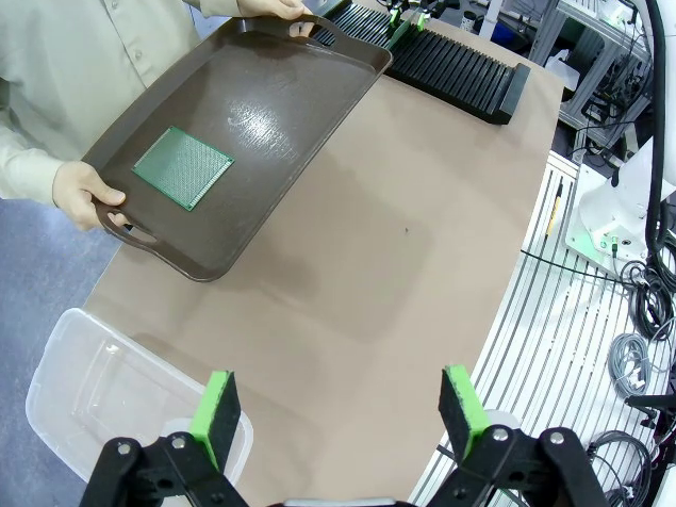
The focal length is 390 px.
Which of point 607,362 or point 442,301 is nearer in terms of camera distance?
point 442,301

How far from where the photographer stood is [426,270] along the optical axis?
1.891 feet

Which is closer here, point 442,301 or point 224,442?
point 224,442

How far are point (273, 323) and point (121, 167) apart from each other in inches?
12.04

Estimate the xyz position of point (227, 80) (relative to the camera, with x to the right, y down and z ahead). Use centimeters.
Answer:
(-15.8, -24.8, 49.8)

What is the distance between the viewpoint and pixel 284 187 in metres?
0.415

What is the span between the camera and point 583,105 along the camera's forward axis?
1.583 metres

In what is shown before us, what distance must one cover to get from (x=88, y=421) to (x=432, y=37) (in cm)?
100.2

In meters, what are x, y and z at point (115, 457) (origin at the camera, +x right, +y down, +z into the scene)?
(-0.061, 0.056, 0.082)

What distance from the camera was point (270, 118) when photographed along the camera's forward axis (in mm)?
464

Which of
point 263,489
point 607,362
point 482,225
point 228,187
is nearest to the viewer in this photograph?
point 228,187

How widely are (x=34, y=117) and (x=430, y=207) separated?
63.9cm

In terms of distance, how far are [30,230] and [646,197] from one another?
2.465 meters

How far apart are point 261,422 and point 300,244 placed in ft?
0.888

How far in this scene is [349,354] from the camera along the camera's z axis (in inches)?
20.90

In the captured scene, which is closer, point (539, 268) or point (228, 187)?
point (228, 187)

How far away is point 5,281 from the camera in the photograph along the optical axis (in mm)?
1485

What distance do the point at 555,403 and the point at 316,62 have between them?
0.733m

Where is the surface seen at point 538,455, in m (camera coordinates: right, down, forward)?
(0.056, 0.056, 0.086)

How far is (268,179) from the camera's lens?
1.405 ft

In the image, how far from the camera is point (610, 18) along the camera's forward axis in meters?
1.082

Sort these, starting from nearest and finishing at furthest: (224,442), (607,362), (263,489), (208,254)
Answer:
1. (224,442)
2. (208,254)
3. (263,489)
4. (607,362)

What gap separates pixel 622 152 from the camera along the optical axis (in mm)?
1621
